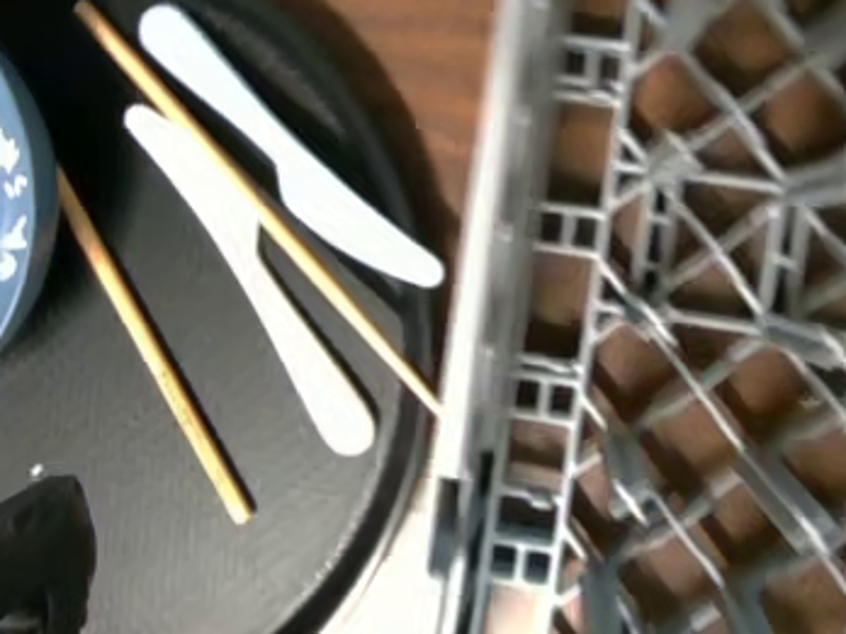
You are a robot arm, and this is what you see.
1. Someone named the side of the spoons seen at (290, 146) that the chopsticks seen at (154, 353) is on and got it right. Which side did they name, right or left?
left
2. In which direction, rightward or leftward from the camera, would a sideways sweep of the spoons seen at (290, 146) bring it into contact with the chopsticks seen at (154, 353)?
leftward
3. Would the part of the rack seen at (810, 258) be in the half of this photo touching the neighbouring image if the neighbour went on the left?
no
